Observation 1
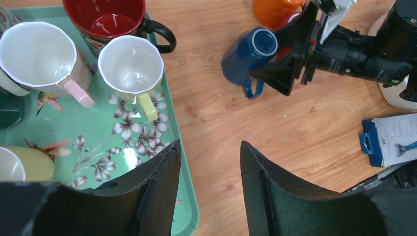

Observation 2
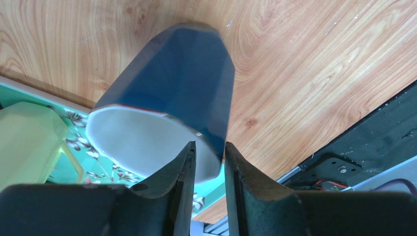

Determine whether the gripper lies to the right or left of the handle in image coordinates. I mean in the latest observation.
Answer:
Right
